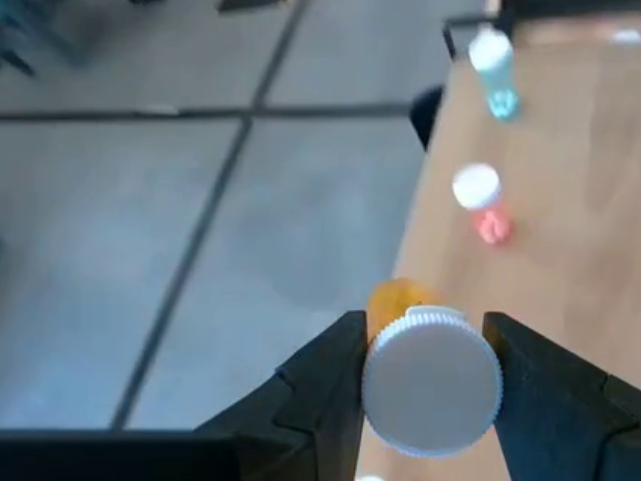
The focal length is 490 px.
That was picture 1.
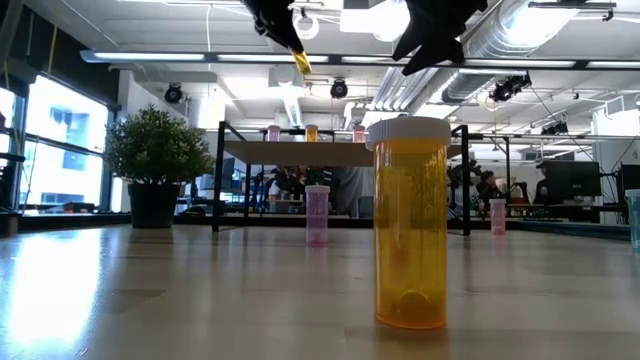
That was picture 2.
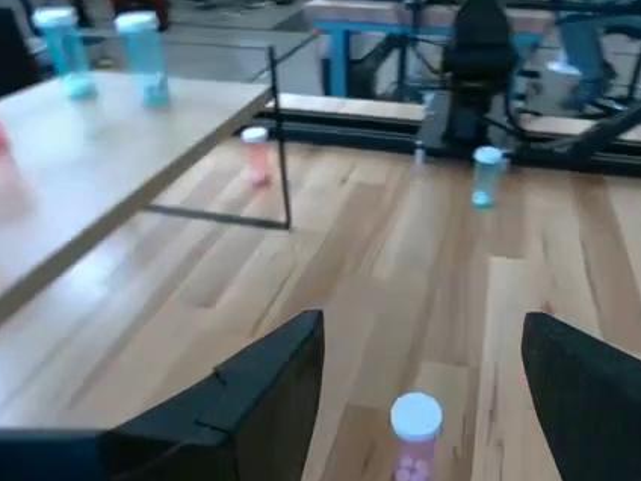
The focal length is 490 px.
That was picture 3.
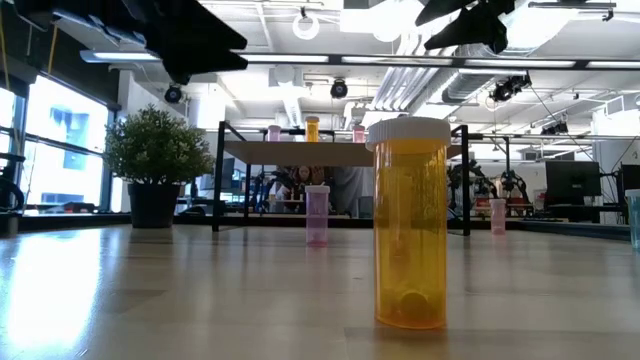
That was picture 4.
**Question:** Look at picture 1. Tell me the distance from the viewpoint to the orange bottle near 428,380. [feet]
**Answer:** approx. 0.3 feet

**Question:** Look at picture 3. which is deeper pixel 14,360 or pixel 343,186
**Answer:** pixel 343,186

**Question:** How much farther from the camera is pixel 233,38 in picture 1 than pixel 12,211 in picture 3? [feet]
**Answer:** 7.0 feet

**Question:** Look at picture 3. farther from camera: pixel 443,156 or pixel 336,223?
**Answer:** pixel 443,156

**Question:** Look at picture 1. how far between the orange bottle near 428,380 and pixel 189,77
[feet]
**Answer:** approx. 8.4 feet

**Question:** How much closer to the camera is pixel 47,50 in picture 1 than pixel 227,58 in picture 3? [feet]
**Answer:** 2.0 feet

